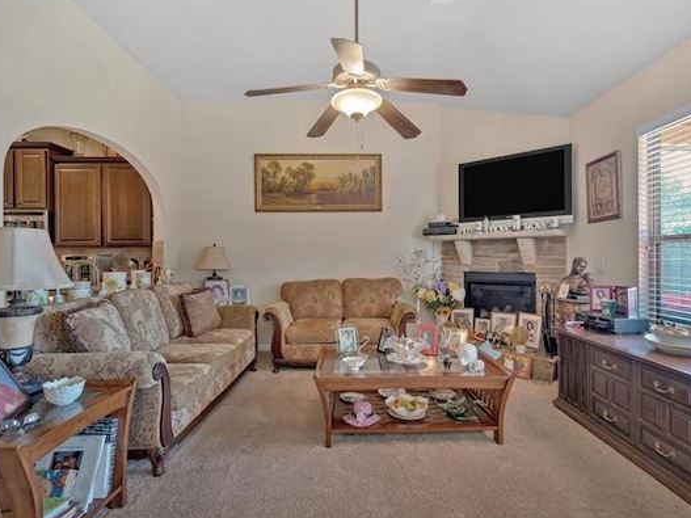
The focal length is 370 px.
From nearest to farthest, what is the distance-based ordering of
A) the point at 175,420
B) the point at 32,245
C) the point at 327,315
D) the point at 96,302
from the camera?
1. the point at 32,245
2. the point at 175,420
3. the point at 96,302
4. the point at 327,315

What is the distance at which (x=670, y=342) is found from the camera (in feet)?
6.98

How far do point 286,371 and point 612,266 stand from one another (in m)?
3.39

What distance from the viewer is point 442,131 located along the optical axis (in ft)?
16.2

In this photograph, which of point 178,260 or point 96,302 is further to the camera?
point 178,260

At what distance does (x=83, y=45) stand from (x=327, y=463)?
3795mm

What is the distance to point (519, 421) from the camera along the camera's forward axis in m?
2.69

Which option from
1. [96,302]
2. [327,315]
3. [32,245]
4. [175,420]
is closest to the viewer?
[32,245]

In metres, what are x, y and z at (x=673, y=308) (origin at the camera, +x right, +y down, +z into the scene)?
(2.46, 0.37, 2.64)

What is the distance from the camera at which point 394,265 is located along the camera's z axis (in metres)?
4.94

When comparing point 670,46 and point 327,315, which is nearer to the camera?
point 670,46

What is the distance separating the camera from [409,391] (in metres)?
2.99

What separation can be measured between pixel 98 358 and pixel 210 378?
84 cm

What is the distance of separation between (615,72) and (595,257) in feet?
5.39

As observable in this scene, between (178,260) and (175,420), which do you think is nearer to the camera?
(175,420)

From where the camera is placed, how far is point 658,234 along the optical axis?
278 centimetres

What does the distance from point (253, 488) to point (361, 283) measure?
2.92m

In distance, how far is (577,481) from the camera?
1.97 meters

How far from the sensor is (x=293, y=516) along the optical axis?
1.79 meters

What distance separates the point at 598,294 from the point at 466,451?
1682 millimetres

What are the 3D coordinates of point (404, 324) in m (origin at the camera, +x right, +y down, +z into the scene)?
(0.66, 0.72, 3.99)

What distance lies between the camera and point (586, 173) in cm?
358

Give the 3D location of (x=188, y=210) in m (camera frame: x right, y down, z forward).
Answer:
(-2.09, -0.65, 4.97)
